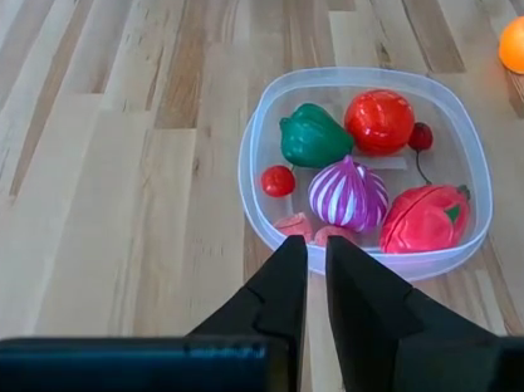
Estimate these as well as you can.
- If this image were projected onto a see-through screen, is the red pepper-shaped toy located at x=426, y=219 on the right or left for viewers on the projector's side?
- right
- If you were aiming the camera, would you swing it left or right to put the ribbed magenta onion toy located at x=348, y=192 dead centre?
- right
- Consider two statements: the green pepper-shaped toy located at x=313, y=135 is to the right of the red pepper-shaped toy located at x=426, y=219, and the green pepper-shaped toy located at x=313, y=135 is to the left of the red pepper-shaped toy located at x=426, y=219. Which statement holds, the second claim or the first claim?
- the second claim
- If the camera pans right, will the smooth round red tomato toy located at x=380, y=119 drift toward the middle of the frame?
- yes
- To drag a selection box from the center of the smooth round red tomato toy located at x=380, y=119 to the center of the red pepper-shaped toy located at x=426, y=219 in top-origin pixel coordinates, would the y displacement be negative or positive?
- positive
